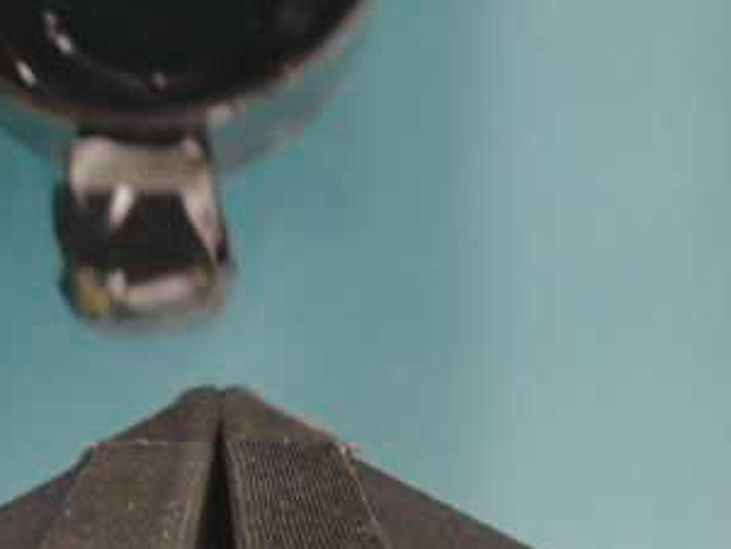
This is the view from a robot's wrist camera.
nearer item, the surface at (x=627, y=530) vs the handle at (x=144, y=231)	The handle at (x=144, y=231)
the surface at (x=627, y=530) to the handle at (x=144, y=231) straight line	0.11 meters
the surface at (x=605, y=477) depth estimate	0.26 meters
